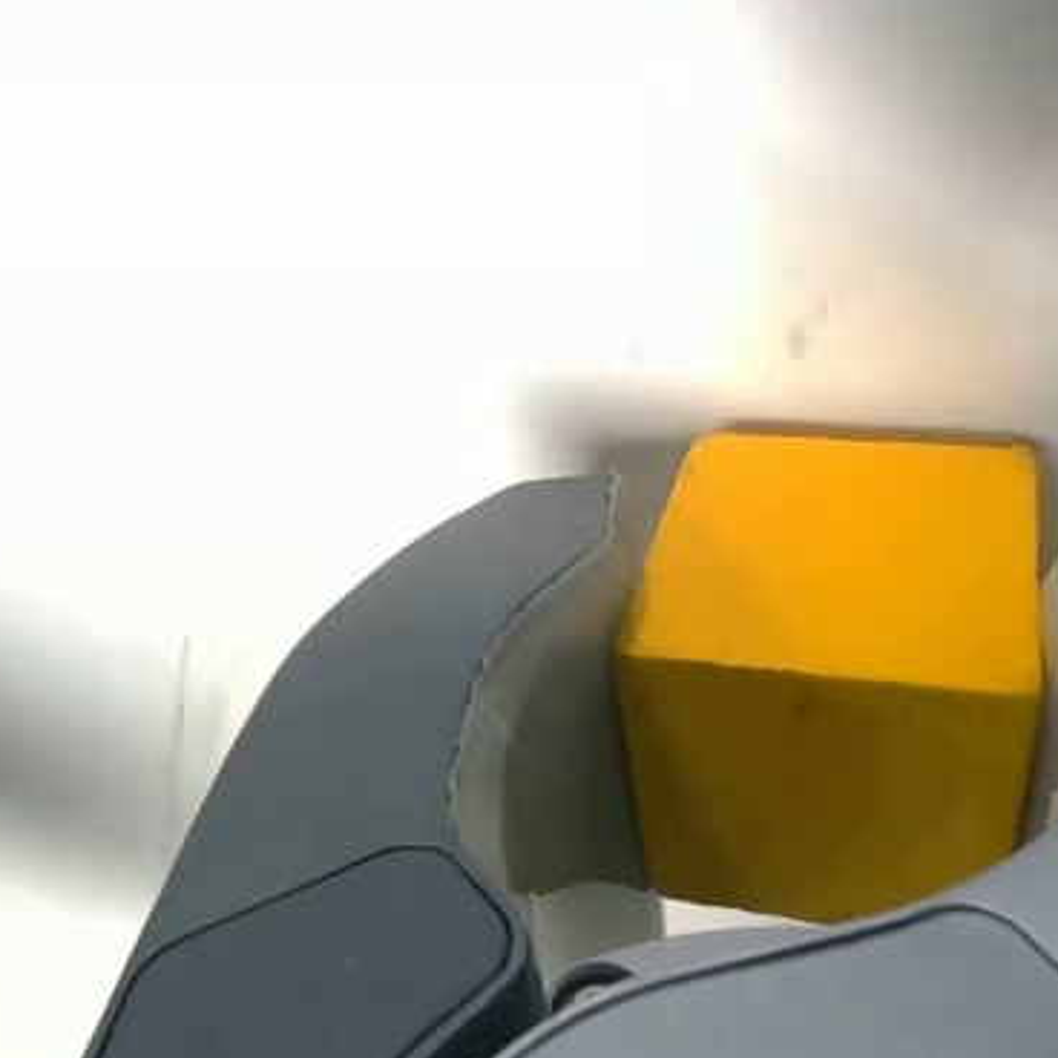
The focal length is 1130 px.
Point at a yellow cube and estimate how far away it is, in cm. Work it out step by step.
Pixel: (840, 662)
Edge pixels: (616, 668), (1041, 685)
Span in pixels = sqrt((1041 - 616)^2 + (685 - 668)^2) = 425 px
True span ≈ 3.9 cm
Distance from the camera = focal length * true span / span in pixels = 1130 * 3.9 / 425 = 10.4 cm
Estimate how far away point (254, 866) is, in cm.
7.6
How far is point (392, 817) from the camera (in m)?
0.08
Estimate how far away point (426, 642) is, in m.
0.09
